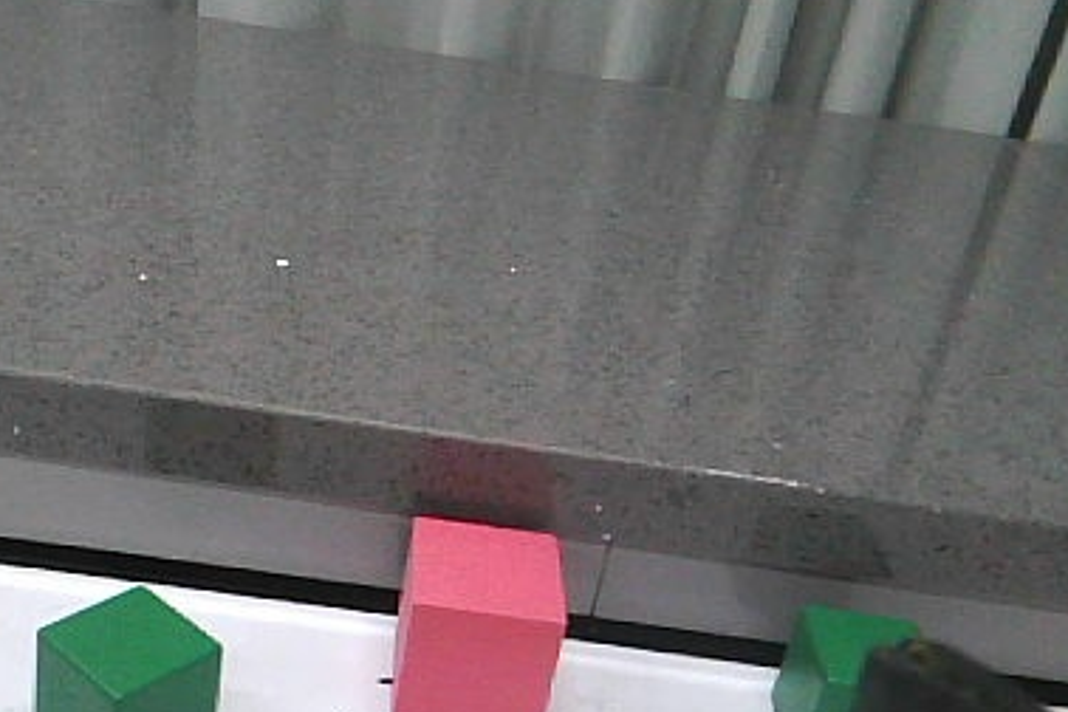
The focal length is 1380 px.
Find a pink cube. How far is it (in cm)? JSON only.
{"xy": [478, 639], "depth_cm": 52.3}
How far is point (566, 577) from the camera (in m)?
0.594
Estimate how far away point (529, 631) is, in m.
0.519
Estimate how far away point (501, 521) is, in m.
0.583
